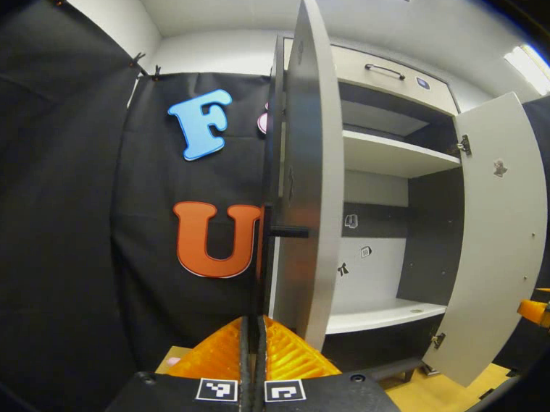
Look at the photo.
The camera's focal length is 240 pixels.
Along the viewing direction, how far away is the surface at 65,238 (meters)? 0.469
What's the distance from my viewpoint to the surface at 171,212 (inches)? 30.7
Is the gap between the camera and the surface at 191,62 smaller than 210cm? yes
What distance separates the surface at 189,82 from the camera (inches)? 33.4
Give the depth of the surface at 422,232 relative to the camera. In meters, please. 0.615
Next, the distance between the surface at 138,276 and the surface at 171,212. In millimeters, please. 313
